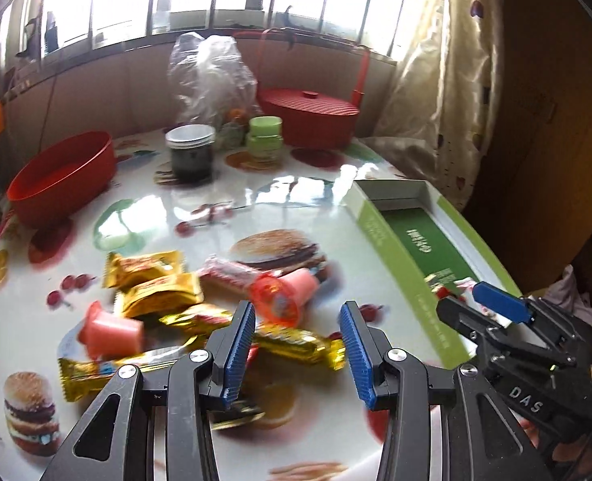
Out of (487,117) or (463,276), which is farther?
(487,117)

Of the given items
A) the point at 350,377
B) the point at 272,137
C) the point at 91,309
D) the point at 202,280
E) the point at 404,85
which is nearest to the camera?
the point at 91,309

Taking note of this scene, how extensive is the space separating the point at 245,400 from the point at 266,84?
60.3cm

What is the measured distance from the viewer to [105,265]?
7.79 inches

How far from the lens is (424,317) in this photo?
0.673 ft

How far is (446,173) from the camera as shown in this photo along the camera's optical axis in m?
0.607

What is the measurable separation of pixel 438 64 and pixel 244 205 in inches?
29.27

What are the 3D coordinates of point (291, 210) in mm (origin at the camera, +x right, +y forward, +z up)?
(-5, 300, 37)

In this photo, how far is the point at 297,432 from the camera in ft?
0.442

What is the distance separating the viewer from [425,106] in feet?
2.065

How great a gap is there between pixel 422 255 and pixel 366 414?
196mm

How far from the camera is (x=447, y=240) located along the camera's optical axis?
303 mm

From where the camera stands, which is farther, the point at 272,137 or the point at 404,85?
the point at 404,85

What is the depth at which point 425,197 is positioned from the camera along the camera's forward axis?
0.347m

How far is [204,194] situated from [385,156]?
1.790 ft

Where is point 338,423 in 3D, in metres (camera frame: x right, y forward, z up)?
(0.031, 0.142, -0.132)

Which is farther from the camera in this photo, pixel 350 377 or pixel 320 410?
pixel 350 377

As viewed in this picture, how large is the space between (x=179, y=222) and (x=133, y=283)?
94 mm

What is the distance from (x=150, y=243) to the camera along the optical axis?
0.229m

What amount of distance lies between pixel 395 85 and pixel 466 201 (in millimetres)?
428

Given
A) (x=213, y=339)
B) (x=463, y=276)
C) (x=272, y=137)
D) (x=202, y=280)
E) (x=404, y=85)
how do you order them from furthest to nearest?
(x=404, y=85)
(x=272, y=137)
(x=463, y=276)
(x=202, y=280)
(x=213, y=339)

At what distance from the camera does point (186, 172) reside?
1.032 feet

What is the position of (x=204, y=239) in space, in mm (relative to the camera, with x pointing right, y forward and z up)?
(-95, 245, 1)
